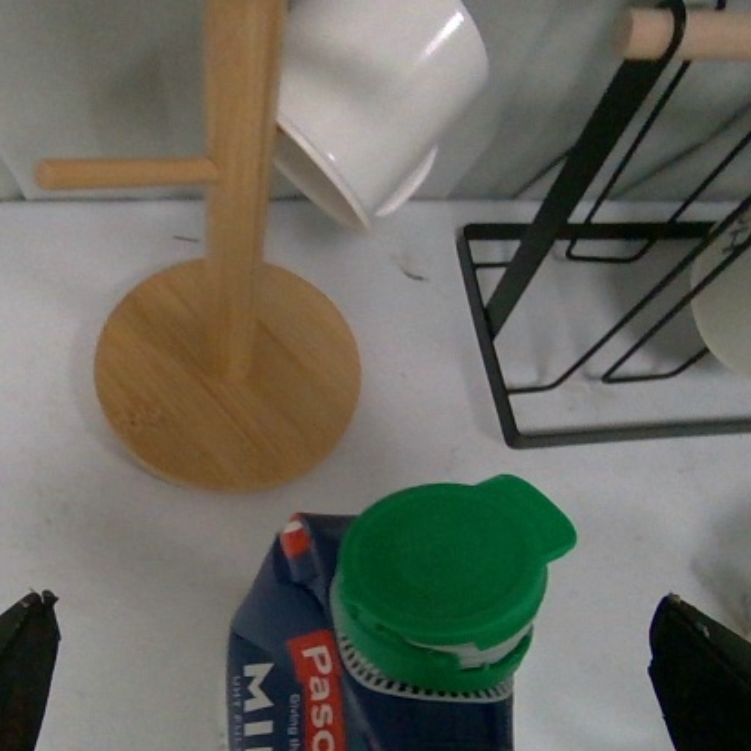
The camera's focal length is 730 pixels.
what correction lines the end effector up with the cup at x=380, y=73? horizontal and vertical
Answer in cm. right: 2.4; up: 5.8
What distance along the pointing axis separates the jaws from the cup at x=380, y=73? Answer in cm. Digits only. 17.4
